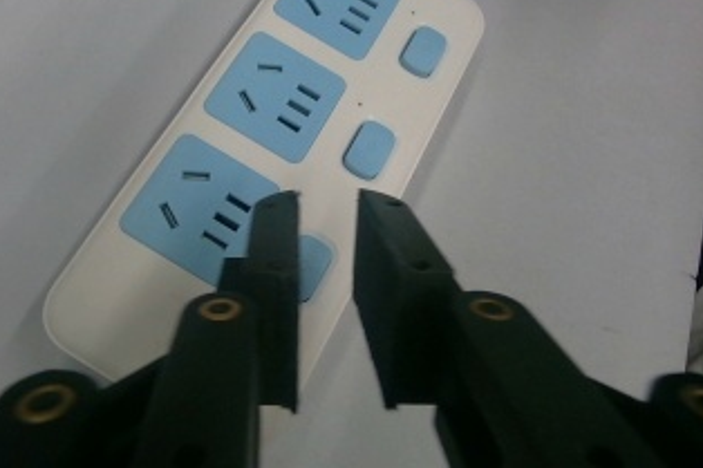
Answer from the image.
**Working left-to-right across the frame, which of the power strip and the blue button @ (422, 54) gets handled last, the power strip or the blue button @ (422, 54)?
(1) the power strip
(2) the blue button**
(2) the blue button

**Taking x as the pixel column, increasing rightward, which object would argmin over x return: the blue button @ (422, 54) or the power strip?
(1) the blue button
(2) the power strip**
(2) the power strip

